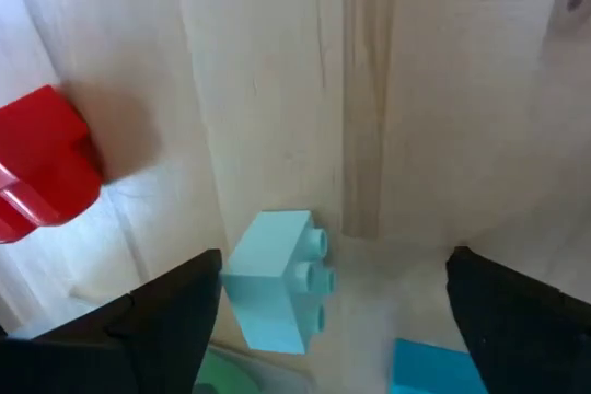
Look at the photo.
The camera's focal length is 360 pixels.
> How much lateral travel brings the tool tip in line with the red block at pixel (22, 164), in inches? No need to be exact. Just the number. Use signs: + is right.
-4
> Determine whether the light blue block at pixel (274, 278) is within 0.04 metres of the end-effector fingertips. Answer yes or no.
yes
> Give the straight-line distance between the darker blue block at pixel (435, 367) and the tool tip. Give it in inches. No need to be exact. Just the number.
2
